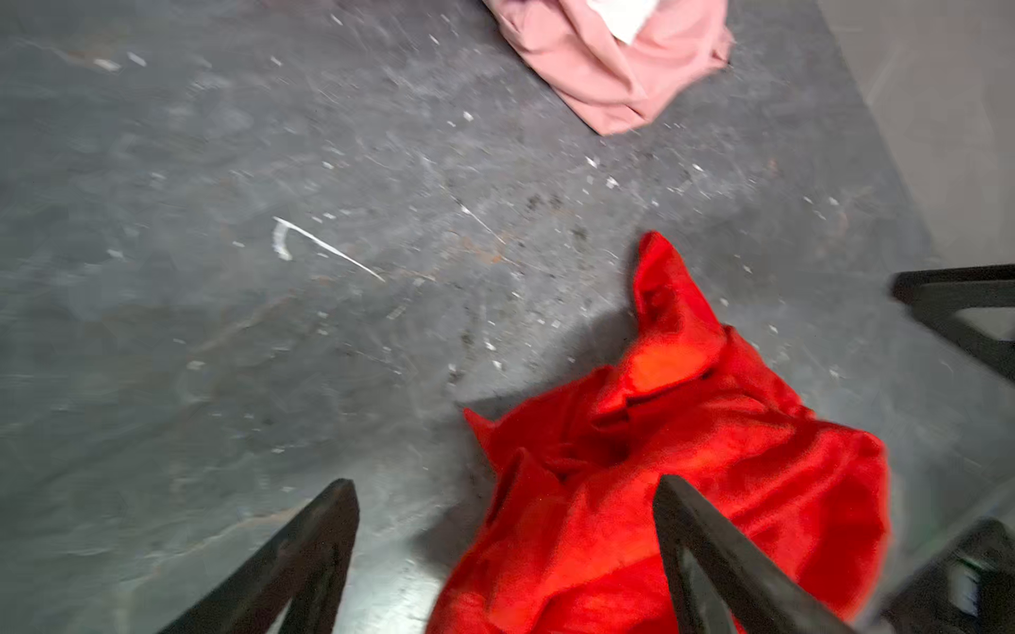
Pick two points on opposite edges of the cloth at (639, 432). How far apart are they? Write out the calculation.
Actual size ≈ 23.3 cm
Edge pixels: (474, 432), (868, 432)
Size in the image = 868 - 474 = 394 px
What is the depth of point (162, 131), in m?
0.21
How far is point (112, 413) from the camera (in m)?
0.17
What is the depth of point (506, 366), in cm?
23.6
